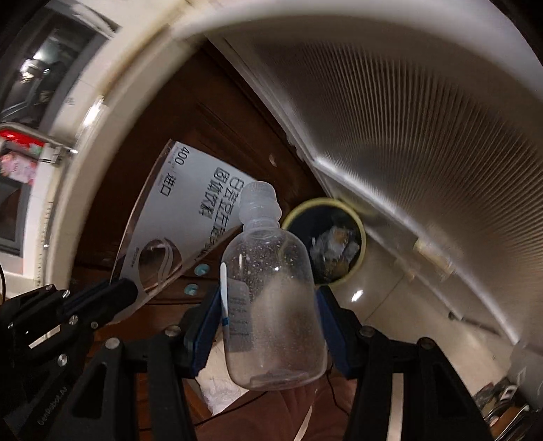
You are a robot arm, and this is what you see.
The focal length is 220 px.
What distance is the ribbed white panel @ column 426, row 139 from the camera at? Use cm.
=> approximately 12.2 centimetres
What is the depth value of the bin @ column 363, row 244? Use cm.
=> approximately 48.2 centimetres
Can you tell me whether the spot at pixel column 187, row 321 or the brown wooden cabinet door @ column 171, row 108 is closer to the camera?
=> the spot at pixel column 187, row 321
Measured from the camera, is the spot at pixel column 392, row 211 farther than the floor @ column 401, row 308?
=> no
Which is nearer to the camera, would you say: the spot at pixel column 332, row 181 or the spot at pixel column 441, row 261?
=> the spot at pixel column 441, row 261
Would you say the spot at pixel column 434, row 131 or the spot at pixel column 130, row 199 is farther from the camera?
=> the spot at pixel column 130, row 199
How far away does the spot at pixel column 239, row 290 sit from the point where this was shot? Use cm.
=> approximately 10.0 centimetres
